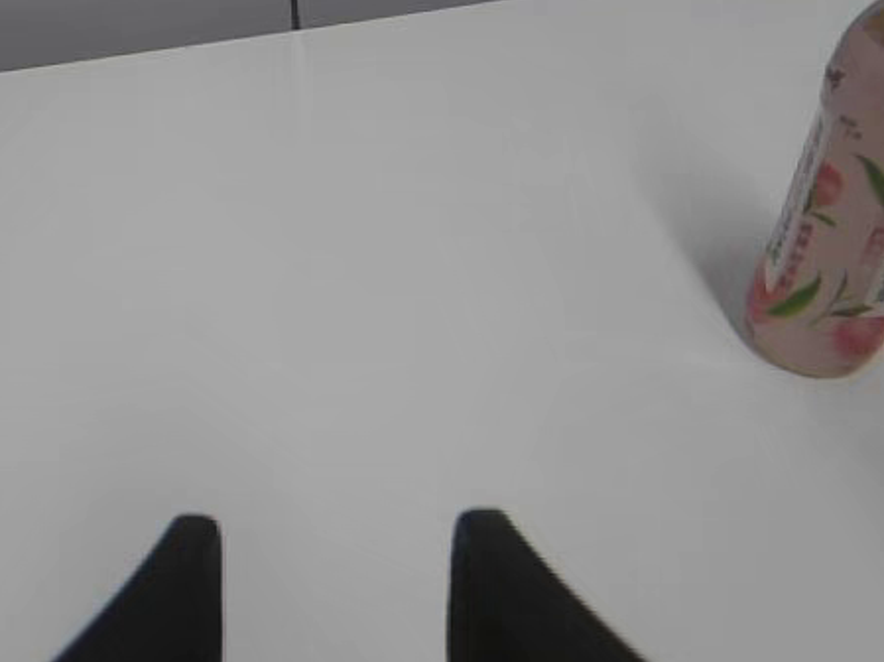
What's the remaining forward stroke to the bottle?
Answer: approximately 287 millimeters
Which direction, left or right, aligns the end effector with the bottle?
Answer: right
